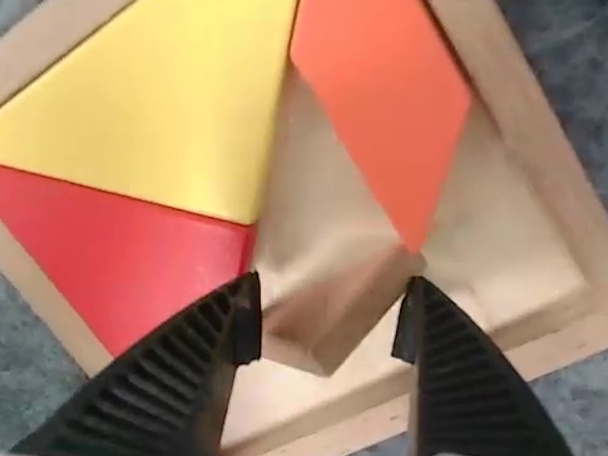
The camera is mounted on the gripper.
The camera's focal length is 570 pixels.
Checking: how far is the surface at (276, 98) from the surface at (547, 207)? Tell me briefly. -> Roughly 0.059 m.
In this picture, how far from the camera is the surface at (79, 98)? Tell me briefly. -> About 0.117 m.
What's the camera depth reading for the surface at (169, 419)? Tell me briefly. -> Its depth is about 0.086 m.
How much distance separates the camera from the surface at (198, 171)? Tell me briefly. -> Approximately 0.118 m.
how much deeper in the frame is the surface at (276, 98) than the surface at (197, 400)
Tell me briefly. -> Estimated 0.021 m.
